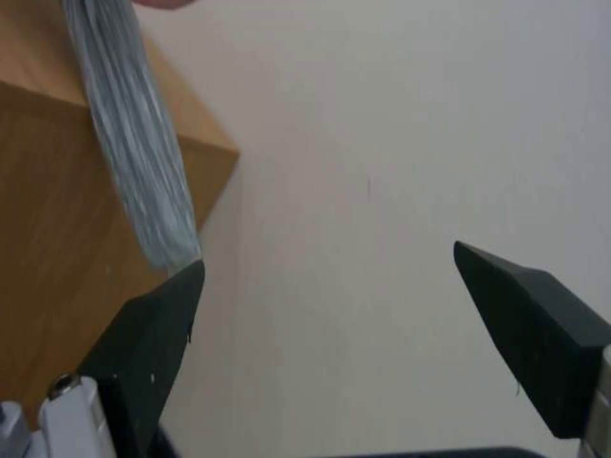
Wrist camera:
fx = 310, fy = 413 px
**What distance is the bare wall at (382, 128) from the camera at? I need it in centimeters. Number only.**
42.5

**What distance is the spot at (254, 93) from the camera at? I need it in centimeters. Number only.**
46.5

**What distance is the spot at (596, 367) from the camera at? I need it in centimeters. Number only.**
7.0

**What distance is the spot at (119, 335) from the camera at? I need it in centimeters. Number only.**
8.3

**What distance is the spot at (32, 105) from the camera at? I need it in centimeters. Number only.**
20.3

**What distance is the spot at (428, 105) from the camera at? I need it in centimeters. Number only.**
41.0

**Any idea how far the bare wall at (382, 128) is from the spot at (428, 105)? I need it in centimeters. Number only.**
6.2

